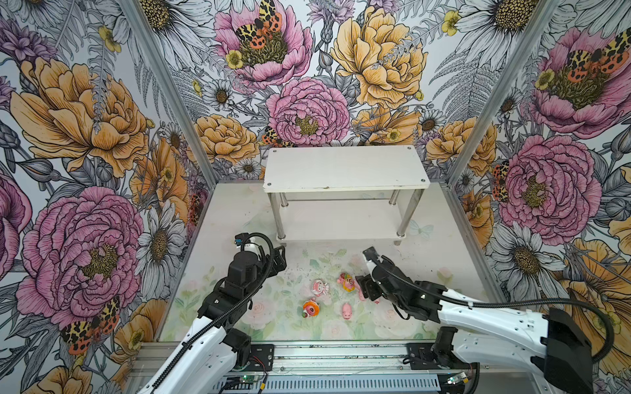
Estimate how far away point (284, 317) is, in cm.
83.0
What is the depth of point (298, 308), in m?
0.847
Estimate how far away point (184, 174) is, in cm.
101.3
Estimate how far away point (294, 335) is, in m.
0.799
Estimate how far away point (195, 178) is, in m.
1.095
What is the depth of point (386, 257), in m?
0.683
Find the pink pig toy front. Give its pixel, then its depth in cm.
(347, 311), 82.3 cm
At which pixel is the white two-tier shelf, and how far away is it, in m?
(362, 193), 1.170 m
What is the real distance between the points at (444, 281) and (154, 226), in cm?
103.3
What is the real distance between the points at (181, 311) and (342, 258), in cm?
58.5
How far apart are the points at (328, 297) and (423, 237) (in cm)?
47.0
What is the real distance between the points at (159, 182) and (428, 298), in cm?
89.7
